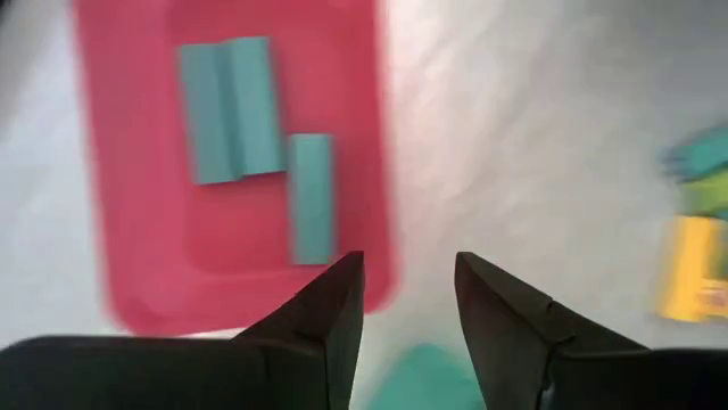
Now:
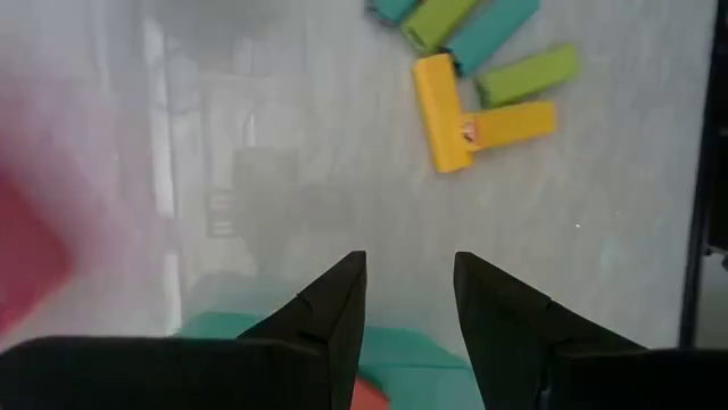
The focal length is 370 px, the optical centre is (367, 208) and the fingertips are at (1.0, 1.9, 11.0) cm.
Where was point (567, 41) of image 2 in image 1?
out of view
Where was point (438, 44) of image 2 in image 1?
[714, 209]
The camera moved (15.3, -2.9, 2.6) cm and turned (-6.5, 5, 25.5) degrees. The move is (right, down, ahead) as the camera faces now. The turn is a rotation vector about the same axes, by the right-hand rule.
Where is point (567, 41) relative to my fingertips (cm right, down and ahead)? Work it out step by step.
Match in image 1: out of view, so can't triangulate
Depth: about 27.4 cm
Right of the camera: about 15.0 cm
Down from the camera: about -12.5 cm
Offset = (right, down, depth) - fingertips = (15.0, -12.5, 27.4) - (1.0, 1.9, 11.0) = (14.0, -14.4, 16.4) cm
Between the fingers? no
